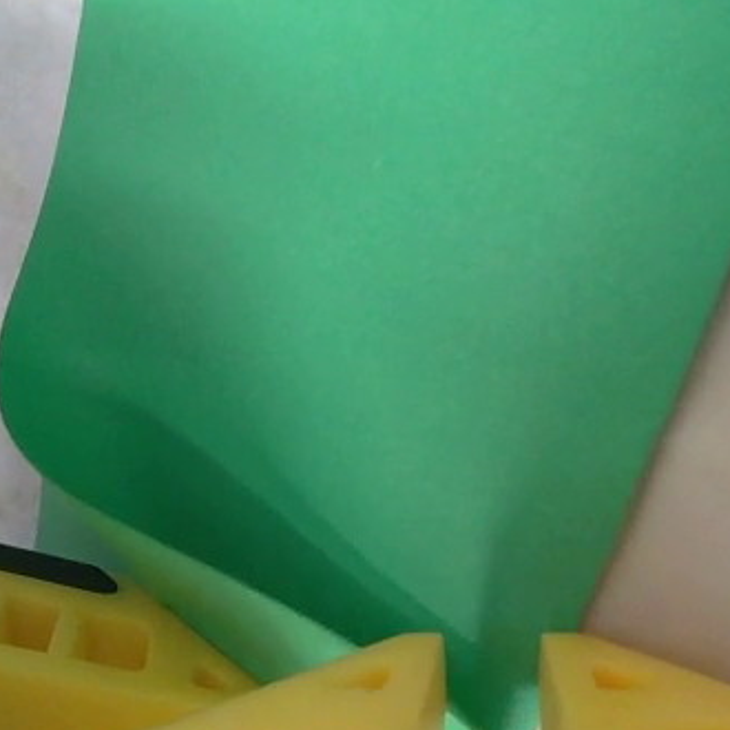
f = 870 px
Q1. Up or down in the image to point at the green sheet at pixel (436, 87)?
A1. up

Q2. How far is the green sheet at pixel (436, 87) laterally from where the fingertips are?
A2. left by 0.6 cm

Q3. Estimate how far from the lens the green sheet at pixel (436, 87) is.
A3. 8.8 cm

